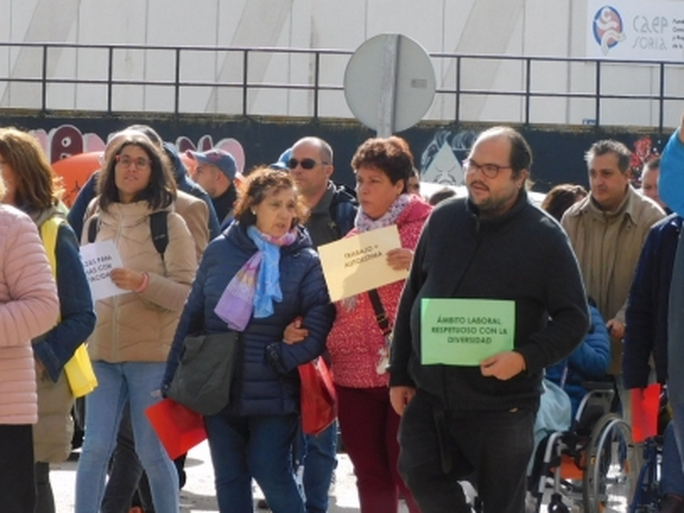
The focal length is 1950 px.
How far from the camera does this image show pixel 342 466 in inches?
517

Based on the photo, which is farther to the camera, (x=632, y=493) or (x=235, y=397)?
(x=632, y=493)

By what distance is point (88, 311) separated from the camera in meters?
7.30

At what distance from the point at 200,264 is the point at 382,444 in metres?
1.12

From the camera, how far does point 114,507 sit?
8.96 meters

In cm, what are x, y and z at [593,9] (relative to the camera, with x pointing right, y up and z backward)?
(527, 518, -4102)

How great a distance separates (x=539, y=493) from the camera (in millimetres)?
9616

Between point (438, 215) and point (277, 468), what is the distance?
166cm

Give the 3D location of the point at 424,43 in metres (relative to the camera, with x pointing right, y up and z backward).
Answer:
(1.77, 4.57, -41.76)

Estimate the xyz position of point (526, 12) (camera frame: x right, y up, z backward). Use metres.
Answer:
(3.86, 5.11, -40.99)

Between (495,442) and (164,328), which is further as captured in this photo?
(164,328)

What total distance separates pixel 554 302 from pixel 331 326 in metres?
1.57

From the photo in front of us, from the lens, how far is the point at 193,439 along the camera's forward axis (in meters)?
8.32

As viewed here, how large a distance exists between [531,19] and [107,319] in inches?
1305

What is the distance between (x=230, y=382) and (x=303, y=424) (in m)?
0.40

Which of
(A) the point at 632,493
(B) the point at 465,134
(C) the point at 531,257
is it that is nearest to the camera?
(C) the point at 531,257

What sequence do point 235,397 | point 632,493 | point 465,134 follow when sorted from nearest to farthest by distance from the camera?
point 235,397 → point 632,493 → point 465,134

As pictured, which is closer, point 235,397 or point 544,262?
point 544,262

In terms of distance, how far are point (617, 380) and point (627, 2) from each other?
32.5 meters

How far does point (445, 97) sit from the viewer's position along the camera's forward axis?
3917 centimetres

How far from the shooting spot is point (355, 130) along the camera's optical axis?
2535 centimetres

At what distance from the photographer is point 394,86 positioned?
1344cm

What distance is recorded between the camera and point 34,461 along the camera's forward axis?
22.3 feet
